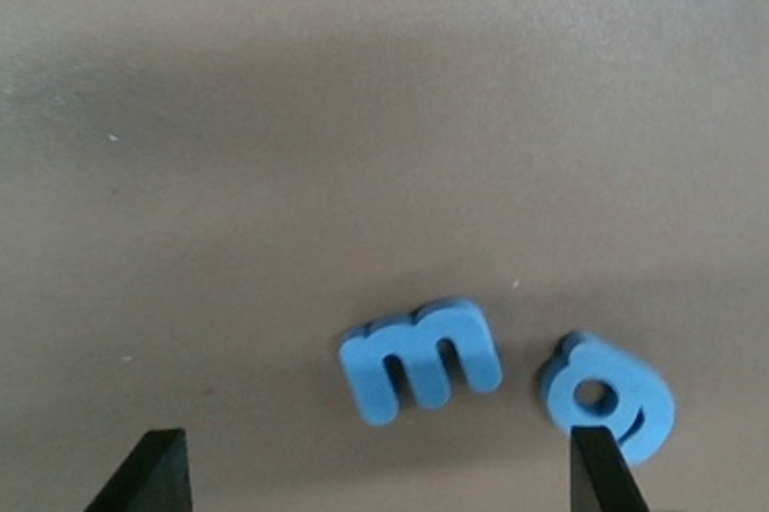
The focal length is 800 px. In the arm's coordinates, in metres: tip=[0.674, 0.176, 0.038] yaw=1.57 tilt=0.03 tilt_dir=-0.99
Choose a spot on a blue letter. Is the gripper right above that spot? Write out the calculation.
Blue letter: at (455, 321)
Where the gripper would land: (390, 381)
Offset right in the image ≈ 0.017 m
Offset up in the image ≈ 0.016 m
Image right, in the arm's axes = (cos(yaw), sin(yaw)) = (cos(1.57), sin(1.57)) = (0.001, 1.000)
Image up, in the arm's axes = (-sin(yaw), cos(yaw)) = (-1.000, 0.001)
Move = offset right × image right + offset up × image up = 0.017 × (0.001, 1.000) + 0.016 × (-1.000, 0.001) = (-0.016, 0.017) m
Goal = tip + move = (0.674, 0.176) + (-0.016, 0.017) = (0.658, 0.193) m
Distance to move = √((-0.016)² + 0.017²) = 0.023 m
Lined up (within 0.02 m)? 0.023 ≥ 0.02, so no
